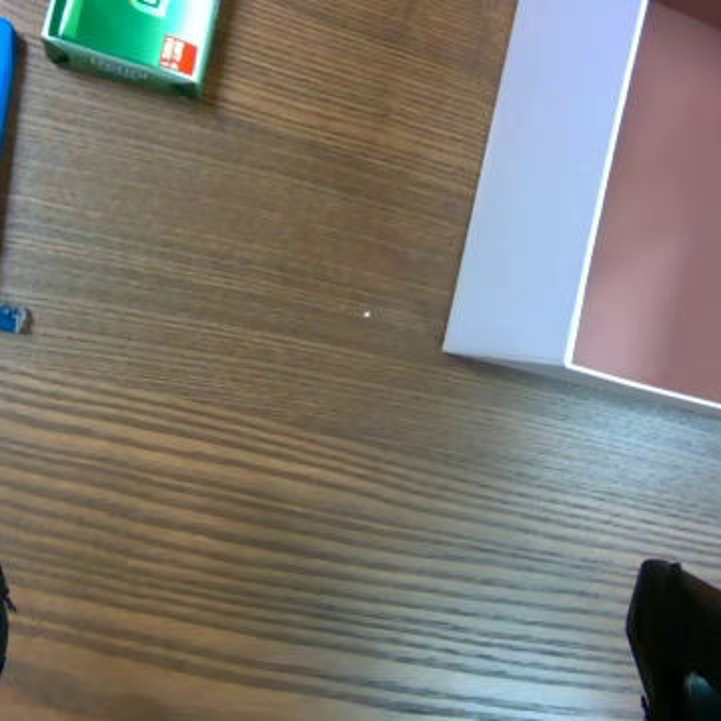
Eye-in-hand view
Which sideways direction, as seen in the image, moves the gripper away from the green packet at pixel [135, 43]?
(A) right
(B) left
(A) right
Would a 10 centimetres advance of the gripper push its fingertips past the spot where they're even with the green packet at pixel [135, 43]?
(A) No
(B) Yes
(A) No
